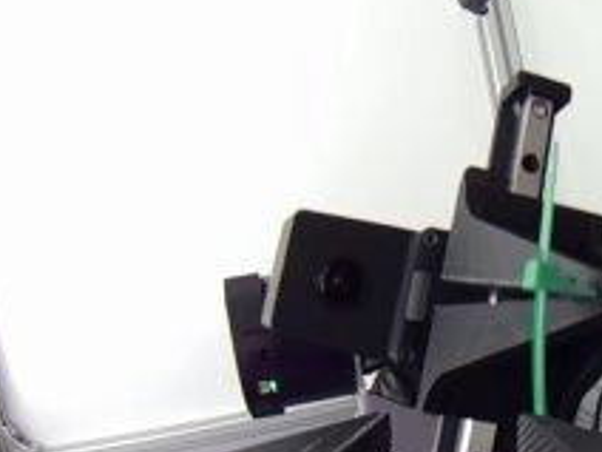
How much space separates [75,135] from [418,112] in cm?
44.5

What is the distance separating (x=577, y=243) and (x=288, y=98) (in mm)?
652

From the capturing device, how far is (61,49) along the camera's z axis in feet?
2.617

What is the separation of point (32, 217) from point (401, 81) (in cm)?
50.9

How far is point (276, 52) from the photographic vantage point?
80.5 cm

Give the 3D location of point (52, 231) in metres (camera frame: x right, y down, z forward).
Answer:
(-0.325, 0.004, 0.796)

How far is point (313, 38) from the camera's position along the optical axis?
0.805 meters

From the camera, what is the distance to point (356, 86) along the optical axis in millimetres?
807

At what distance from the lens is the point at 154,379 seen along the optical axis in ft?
2.622

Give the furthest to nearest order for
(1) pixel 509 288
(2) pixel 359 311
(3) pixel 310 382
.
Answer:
(3) pixel 310 382 → (2) pixel 359 311 → (1) pixel 509 288

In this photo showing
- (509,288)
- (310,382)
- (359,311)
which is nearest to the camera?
(509,288)

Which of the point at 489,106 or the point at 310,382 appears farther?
the point at 489,106

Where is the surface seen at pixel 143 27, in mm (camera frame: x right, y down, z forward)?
(-214, -254, 800)

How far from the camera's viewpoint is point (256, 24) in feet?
2.638

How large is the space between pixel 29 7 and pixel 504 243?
0.827 metres

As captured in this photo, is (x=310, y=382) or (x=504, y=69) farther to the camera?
(x=504, y=69)

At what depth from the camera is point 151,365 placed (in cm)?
79.9

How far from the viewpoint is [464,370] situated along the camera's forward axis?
0.550 ft

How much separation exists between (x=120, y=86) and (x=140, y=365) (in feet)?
1.146

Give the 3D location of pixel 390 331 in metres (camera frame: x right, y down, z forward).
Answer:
(0.030, 0.036, 0.218)

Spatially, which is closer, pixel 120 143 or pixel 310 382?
pixel 310 382

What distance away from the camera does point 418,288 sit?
0.696 feet

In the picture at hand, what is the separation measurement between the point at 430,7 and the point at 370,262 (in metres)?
0.677
